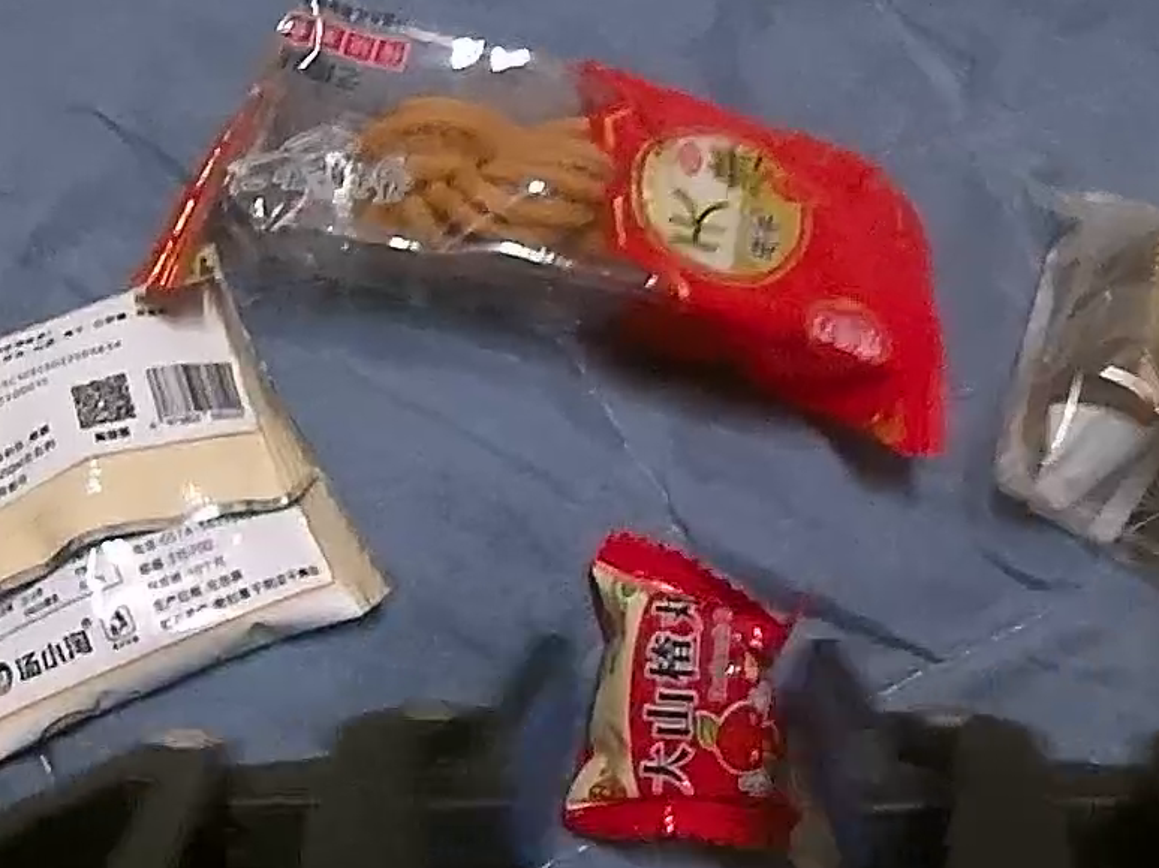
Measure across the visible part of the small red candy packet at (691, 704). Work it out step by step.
True size ≈ 4.2 cm
Edges: (676, 845), (707, 567)
Size in pixels = √((707 - 676)² + (845 - 567)²) = 280 px
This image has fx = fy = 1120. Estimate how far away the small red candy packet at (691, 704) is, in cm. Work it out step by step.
Distance from the camera = focal length · true size / size in pixels = 1120 · 4.2 / 280 = 16.8 cm
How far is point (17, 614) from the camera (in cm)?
13.4
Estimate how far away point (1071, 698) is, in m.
0.190
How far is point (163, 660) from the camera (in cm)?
13.9
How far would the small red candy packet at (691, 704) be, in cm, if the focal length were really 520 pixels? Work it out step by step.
Distance from the camera = focal length · true size / size in pixels = 520 · 4.2 / 280 = 7.8 cm
